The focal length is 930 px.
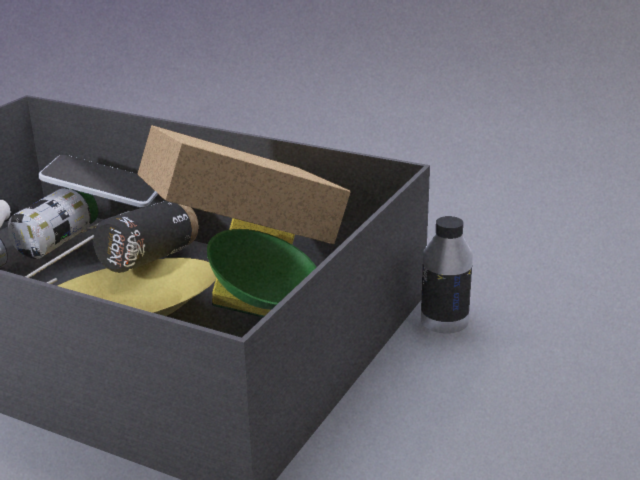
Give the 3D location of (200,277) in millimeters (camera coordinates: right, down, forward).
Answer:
(-141, 44, 1091)

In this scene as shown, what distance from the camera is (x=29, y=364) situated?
0.872 meters

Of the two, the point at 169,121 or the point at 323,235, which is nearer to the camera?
the point at 323,235

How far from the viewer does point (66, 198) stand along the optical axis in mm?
1168

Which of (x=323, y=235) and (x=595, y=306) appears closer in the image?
(x=323, y=235)

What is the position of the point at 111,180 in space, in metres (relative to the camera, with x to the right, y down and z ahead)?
(-0.265, -0.076, 1.180)

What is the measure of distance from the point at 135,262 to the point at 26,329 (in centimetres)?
25.6

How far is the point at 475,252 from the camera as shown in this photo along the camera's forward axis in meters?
1.217

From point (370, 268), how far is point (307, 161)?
221mm

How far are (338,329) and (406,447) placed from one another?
0.421ft

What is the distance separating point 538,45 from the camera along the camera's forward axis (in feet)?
6.880

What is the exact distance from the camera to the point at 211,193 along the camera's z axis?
0.889m

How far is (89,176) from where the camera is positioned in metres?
1.178

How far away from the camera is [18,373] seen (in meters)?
0.886

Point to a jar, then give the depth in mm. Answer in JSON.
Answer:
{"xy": [51, 222], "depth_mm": 1133}

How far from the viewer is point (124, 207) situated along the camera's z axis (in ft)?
4.226

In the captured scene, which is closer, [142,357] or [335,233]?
[142,357]

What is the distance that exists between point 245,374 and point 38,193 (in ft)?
2.356
